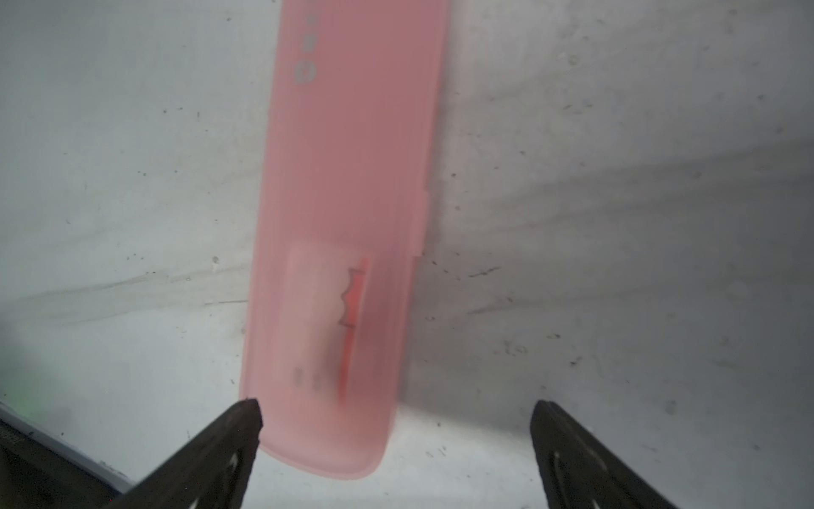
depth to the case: 0.127 m
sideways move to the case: 0.023 m left
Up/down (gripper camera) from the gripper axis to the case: Up
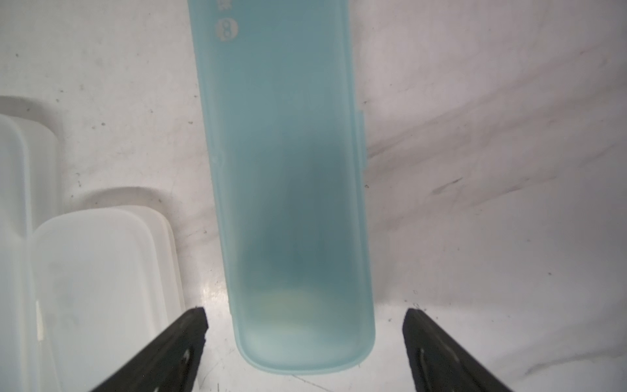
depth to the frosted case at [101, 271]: 0.134 m
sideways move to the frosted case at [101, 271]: 0.126 m left
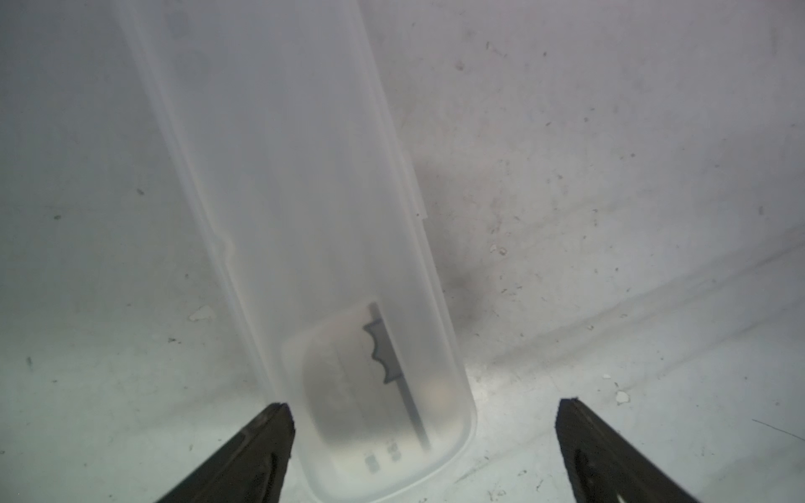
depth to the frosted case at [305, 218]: 0.109 m
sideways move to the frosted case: 0.042 m left
